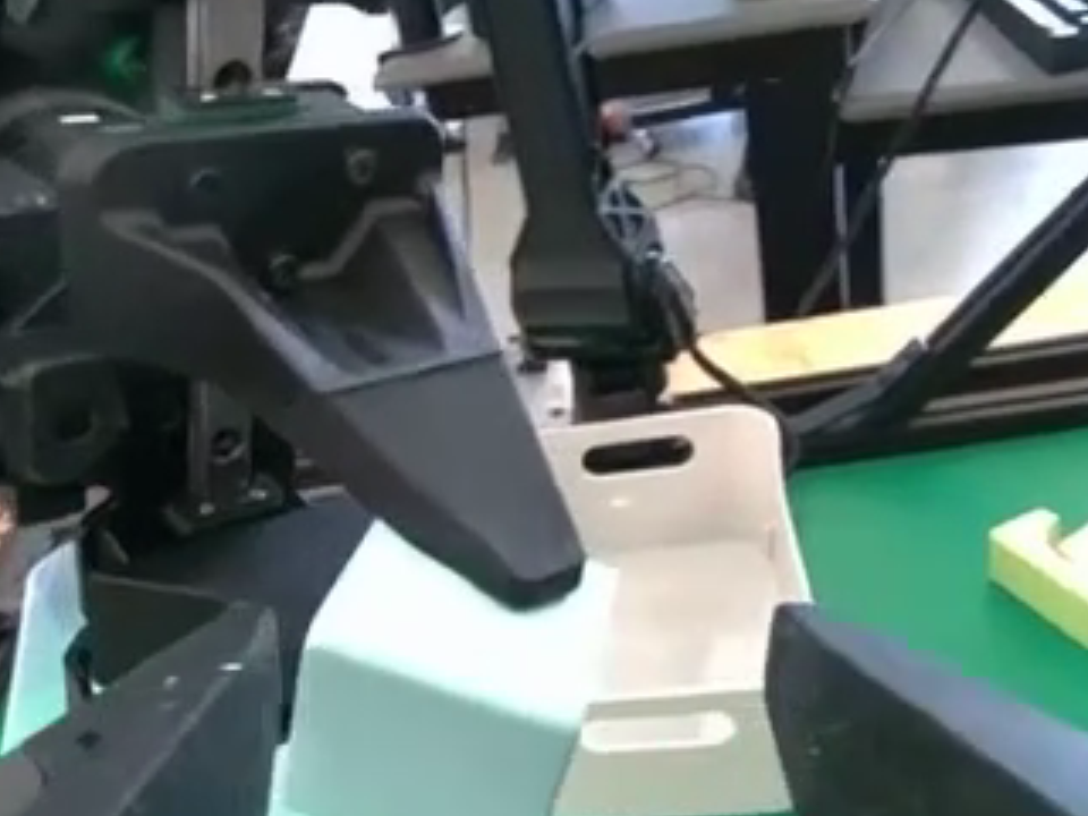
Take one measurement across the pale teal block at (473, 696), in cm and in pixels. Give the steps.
Physical span ≈ 3.2 cm
Edges: (307, 639), (577, 733)
Apparent span = √((577 − 307)² + (733 − 639)²) = 286 px
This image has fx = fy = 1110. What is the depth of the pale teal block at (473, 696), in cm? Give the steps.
Distance = focal length × physical span / apparent span = 1110 × 3.2 / 286 = 12.4 cm
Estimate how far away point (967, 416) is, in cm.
60.3
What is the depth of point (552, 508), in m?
0.138
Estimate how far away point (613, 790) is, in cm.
44.2
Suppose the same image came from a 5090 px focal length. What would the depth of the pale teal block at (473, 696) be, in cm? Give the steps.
Distance = focal length × physical span / apparent span = 5090 × 3.2 / 286 = 57.0 cm
